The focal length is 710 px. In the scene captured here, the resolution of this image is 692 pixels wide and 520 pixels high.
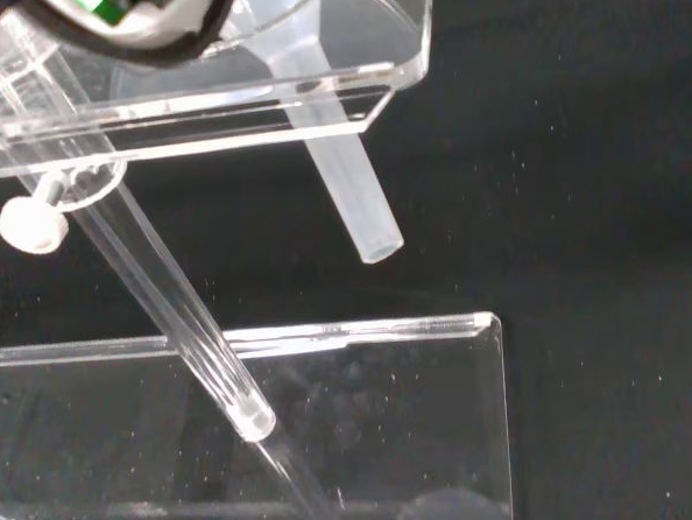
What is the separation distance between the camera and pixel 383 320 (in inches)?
12.44

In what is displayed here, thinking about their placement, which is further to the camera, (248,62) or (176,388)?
(176,388)

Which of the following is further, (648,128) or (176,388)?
(648,128)

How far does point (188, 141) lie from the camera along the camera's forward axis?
126 mm

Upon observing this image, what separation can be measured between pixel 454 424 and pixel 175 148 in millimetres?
182

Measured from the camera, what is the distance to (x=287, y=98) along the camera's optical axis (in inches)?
4.66

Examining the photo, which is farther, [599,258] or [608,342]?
[599,258]

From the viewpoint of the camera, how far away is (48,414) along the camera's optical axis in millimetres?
324

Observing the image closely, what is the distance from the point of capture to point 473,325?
0.299 meters

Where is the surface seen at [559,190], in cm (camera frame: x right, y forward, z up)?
(10.3, 34.1, 3.3)

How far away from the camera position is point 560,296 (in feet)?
0.988

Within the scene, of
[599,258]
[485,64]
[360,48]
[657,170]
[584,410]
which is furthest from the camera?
[485,64]

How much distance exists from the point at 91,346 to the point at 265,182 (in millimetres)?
127

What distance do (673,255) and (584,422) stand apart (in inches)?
3.49

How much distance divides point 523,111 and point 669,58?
3.27 inches

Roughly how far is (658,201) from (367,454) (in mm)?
174

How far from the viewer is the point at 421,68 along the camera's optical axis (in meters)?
0.113

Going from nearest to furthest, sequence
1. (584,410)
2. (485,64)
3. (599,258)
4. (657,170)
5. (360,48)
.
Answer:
(360,48) → (584,410) → (599,258) → (657,170) → (485,64)

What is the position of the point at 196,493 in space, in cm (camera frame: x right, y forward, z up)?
(-5.8, 28.0, -9.1)

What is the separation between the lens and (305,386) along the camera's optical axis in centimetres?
30.0

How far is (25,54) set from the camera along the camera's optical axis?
0.151m

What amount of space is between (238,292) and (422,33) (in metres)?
0.247

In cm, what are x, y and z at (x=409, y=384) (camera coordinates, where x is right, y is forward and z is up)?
(2.6, 28.8, -5.0)
